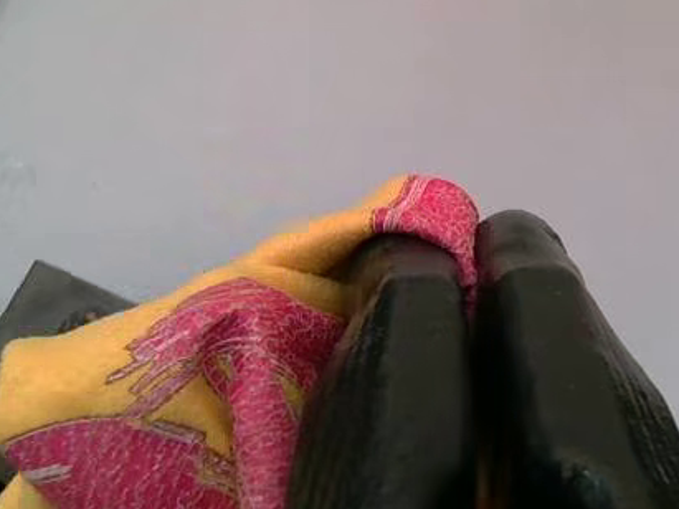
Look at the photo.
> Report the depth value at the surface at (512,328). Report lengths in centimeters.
Looks like 6.8 cm.
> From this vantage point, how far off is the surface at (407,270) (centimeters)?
The depth is 7.4 cm.
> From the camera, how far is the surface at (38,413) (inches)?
Estimated at 3.3 in.
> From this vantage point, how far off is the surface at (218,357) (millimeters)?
Close to 82 mm.
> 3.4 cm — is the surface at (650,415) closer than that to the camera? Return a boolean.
false
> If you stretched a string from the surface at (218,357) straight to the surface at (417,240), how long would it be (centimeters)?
The distance is about 2.7 cm.
